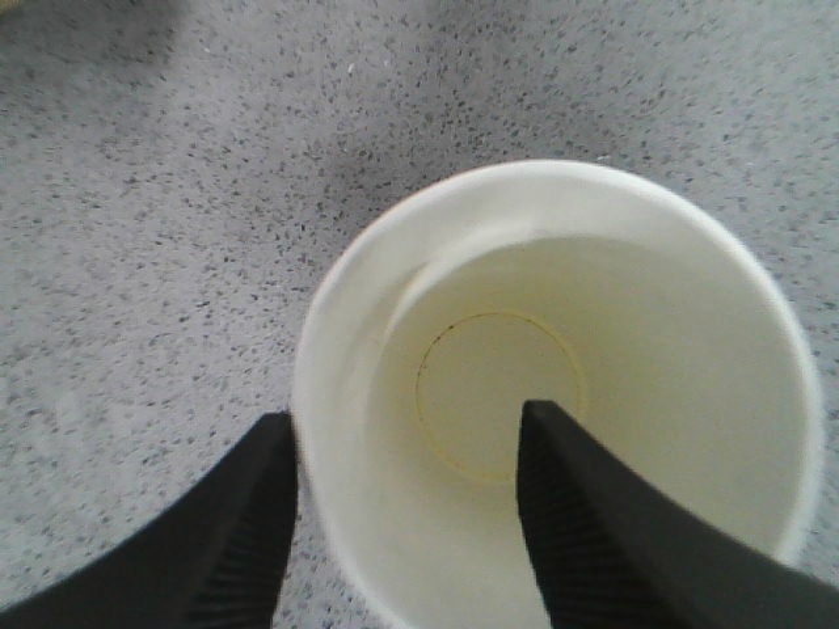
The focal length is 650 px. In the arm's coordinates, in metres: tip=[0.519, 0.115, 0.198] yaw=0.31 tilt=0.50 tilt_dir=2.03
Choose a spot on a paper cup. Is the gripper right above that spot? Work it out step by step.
Paper cup: pixel (569, 282)
Spot straight below the gripper: (426, 406)
Offset right in the picture ≈ 0.040 m
Offset up in the picture ≈ 0.037 m
Picture right, in the arm's axes = (cos(yaw), sin(yaw)) = (cos(0.31), sin(0.31)) = (0.952, 0.305)
Picture up, in the arm's axes = (-sin(yaw), cos(yaw)) = (-0.305, 0.952)
Move = offset right × picture right + offset up × picture up = 0.040 × (0.952, 0.305) + 0.037 × (-0.305, 0.952) = (0.027, 0.047) m
Goal = tip + move = (0.519, 0.115) + (0.027, 0.047) = (0.546, 0.162) m
Distance to move = √(0.027² + 0.047²) = 0.054 m
Lined up (within 0.02 m)? 0.054 ≥ 0.02, so no
